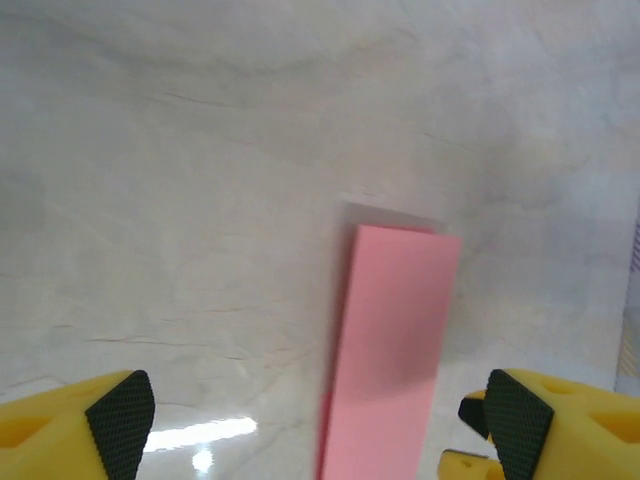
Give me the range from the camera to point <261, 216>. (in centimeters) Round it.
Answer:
Approx. 18 cm.
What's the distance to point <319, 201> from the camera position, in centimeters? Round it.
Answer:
Approx. 21 cm.
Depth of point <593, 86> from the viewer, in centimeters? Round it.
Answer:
Approx. 44 cm.
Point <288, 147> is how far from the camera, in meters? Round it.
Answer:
Approx. 0.19 m.
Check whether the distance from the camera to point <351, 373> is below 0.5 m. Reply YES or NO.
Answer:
YES.
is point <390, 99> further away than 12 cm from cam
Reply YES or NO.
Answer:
YES.
